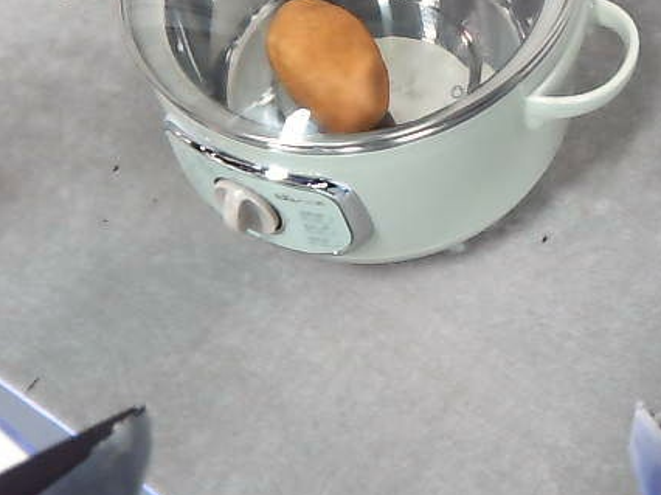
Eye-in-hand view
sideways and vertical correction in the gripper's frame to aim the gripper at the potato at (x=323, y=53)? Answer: 43 mm left, 55 mm up
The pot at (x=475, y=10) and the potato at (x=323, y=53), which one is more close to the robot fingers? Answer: The potato
